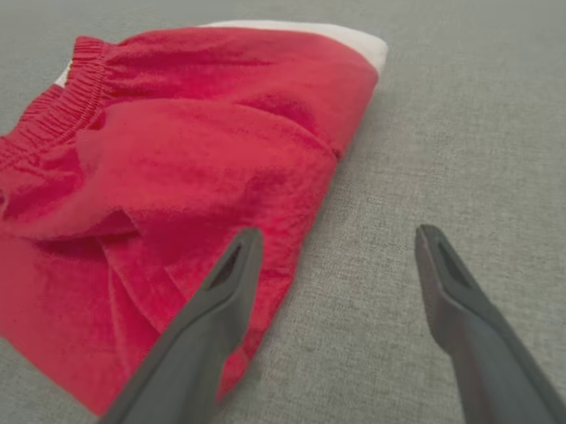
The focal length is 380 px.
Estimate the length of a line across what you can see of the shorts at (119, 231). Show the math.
Real size ≈ 15.1 cm
Endpoints: (55, 382), (210, 23)
Apparent size = sqrt((210 - 55)^2 + (382 - 23)^2) = 391 px
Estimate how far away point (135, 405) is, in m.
0.058
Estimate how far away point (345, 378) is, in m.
0.127
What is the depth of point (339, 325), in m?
0.138
